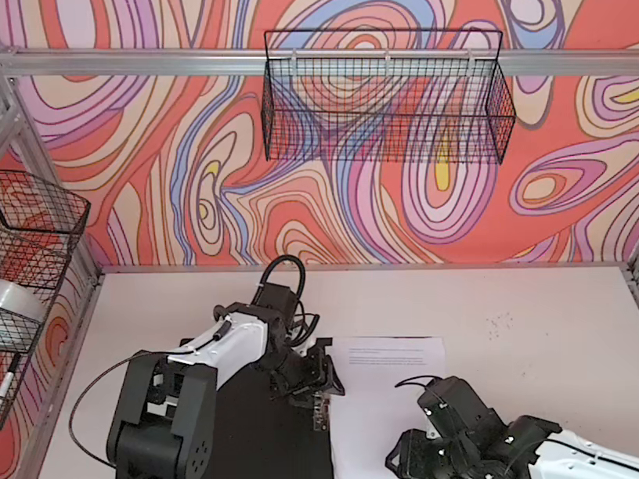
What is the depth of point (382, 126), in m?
1.047
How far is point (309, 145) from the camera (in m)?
1.061
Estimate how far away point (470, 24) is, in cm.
91.6
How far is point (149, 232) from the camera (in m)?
1.202
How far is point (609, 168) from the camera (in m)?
1.113
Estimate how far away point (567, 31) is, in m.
0.919
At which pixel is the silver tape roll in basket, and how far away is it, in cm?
(5, 295), 75.8 cm
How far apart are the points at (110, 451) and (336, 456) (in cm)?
42.6
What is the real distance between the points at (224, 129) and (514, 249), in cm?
66.1
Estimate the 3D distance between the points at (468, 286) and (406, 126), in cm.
36.1
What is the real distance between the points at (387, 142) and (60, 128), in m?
0.585
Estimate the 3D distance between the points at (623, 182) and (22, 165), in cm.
113.4
